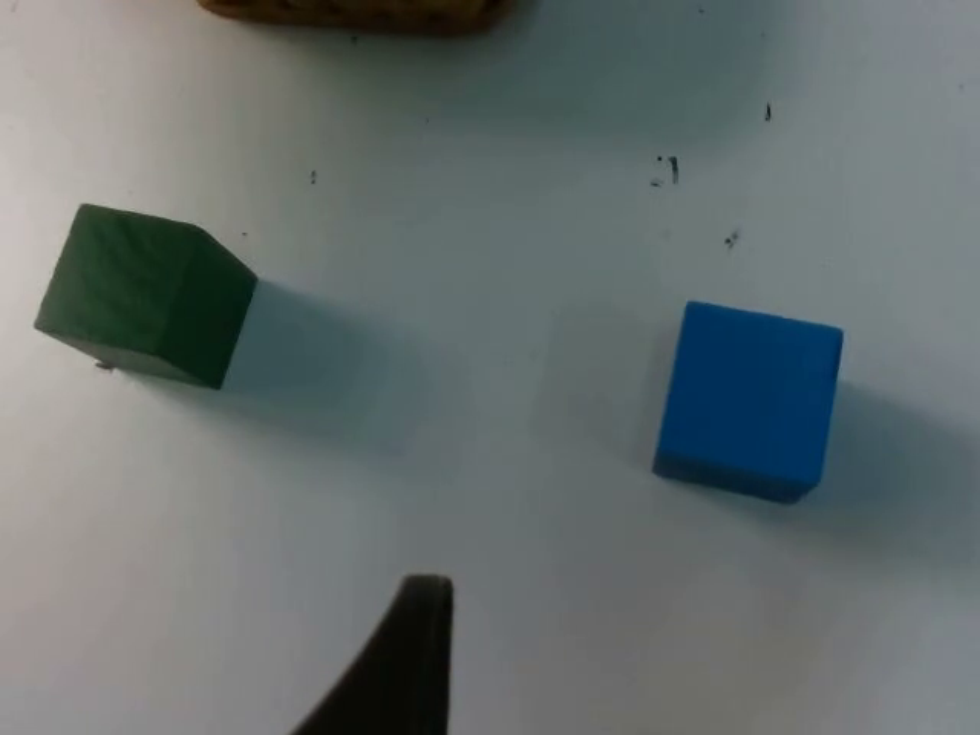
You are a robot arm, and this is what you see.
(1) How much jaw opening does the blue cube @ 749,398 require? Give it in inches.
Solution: 1.9
